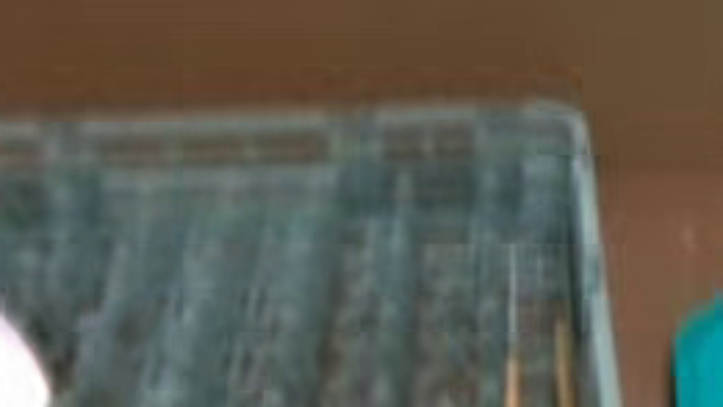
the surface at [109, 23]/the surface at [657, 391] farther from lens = surface at [109, 23]
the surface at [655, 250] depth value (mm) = 611
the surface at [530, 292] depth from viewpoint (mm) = 576
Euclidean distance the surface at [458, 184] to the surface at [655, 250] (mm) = 146
